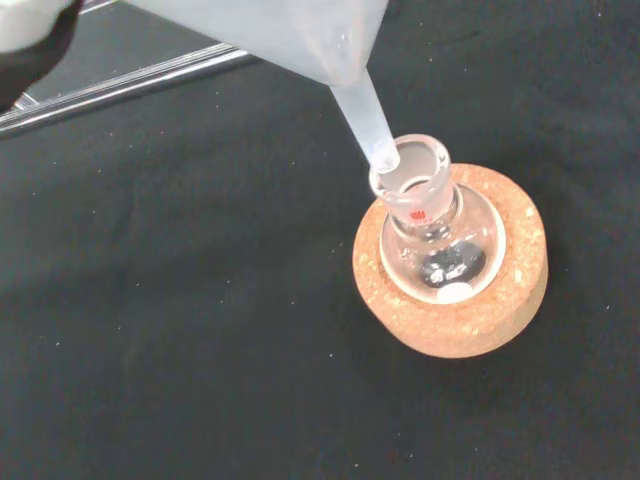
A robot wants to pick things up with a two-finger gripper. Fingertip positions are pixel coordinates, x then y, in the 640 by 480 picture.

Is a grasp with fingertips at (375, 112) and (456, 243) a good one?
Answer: Yes

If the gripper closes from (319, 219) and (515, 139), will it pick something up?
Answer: Yes

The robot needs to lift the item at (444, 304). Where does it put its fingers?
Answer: [[349, 214], [485, 147]]

